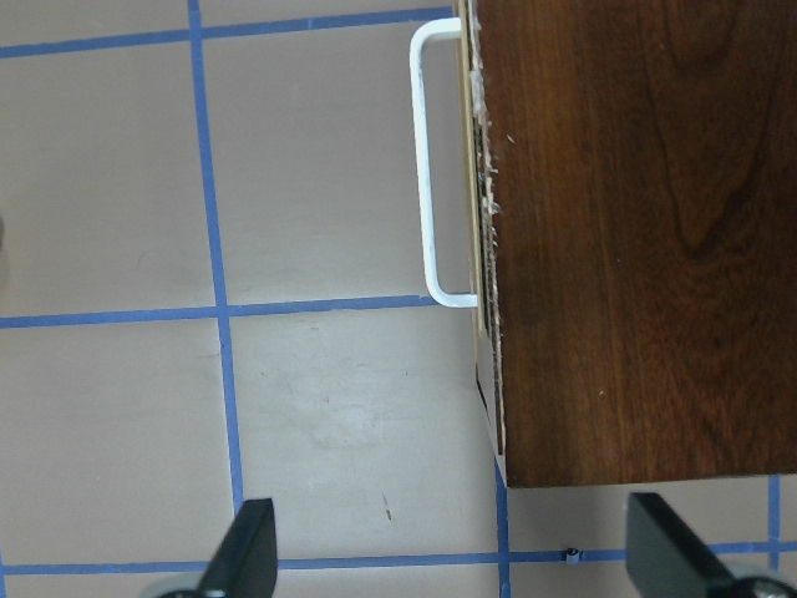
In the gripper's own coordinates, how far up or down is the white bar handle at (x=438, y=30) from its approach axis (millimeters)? 193 up
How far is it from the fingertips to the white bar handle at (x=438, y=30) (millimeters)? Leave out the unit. 277
